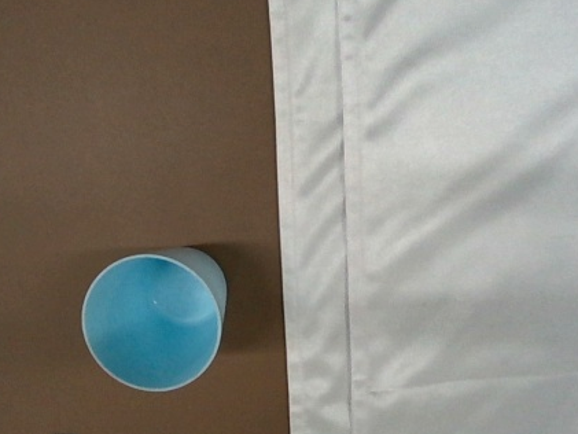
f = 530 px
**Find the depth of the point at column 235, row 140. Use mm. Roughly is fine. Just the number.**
346

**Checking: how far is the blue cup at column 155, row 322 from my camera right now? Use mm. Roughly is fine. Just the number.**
351

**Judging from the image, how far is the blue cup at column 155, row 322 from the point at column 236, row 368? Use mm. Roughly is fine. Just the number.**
65

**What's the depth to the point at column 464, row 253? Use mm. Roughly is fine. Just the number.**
347

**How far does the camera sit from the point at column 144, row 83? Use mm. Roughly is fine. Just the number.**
344

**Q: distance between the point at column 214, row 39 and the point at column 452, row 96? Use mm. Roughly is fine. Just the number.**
151

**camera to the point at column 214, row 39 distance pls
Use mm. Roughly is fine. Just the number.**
339

